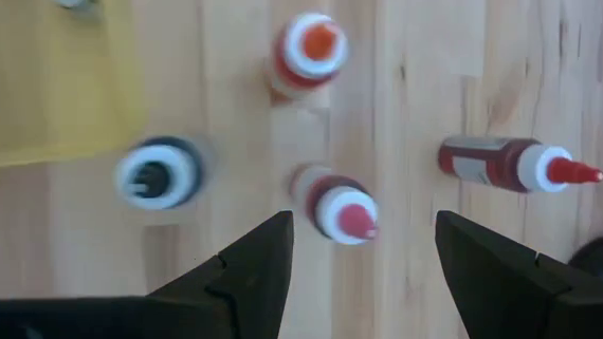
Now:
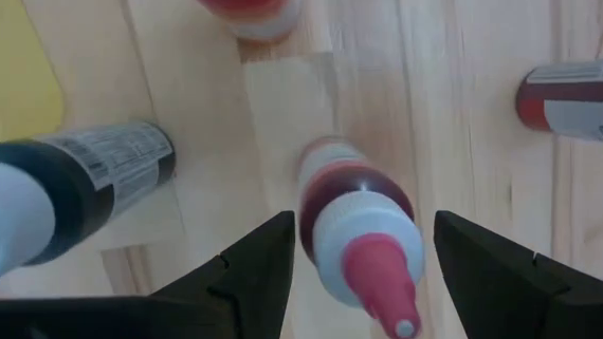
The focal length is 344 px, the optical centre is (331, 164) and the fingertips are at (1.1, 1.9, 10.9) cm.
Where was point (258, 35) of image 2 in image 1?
[287, 93]
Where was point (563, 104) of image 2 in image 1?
[462, 159]
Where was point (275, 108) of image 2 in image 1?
[288, 140]
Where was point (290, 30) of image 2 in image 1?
[306, 94]
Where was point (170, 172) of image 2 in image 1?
[212, 174]
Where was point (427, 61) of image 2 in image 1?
[387, 122]
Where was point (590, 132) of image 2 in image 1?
[476, 178]
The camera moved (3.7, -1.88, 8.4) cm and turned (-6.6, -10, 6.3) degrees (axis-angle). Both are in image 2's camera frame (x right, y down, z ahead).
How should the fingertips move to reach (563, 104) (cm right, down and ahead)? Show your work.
Same point in image 1: (462, 159)
Lens distortion: small
With the camera's turn undone = (462, 159) rotated by (6.6, 10, -6.3) degrees = (535, 97)
Shift in x = 535 - 563 = -28 px
Pixels from centre = 535 - 331 = 204 px
Depth = (focal length * move right - pixels from centre * move ahead) / shift = (344 * 3.7 - 204 * 8.4) / (-28) = (1272.8 - 1713.6) / (-28) = -440.8 / (-28) = 15.7 cm
Right of the camera = (x - centre x) * depth / focal length = (563 - 331) * 15.7 / 344 = 10.6 cm
Down from the camera = (y - centre y) * depth / focal length = (104 - 164) * 15.7 / 344 = -2.7 cm
From the fingertips = (right, down, depth) - fingertips = (10.6, -2.7, 15.7) - (1.1, 1.9, 10.9) = (9.5, -4.6, 4.8) cm
If I closed now, would that point be between the fingertips? no
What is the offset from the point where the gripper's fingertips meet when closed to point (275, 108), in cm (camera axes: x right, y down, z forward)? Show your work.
Same point in image 1: (288, 140)
Lens distortion: small
With the camera's turn undone = (288, 140) rotated by (6.6, 10, -6.3) degrees = (343, 102)
Shift in x = 343 - 275 = 68 px
Pixels from centre = 343 - 331 = 12 px
Depth = (focal length * move right - pixels from centre * move ahead) / shift = (344 * 3.7 - 12 * 8.4) / 68 = (1272.8 - 100.8) / 68 = 1172 / 68 = 17.2 cm
Right of the camera = (x - centre x) * depth / focal length = (275 - 331) * 17.2 / 344 = -2.8 cm
Down from the camera = (y - centre y) * depth / focal length = (108 - 164) * 17.2 / 344 = -2.8 cm
From the fingertips = (right, down, depth) - fingertips = (-2.8, -2.8, 17.2) - (1.1, 1.9, 10.9) = (-3.9, -4.7, 6.3) cm
If I closed now, would that point be between the fingertips? no
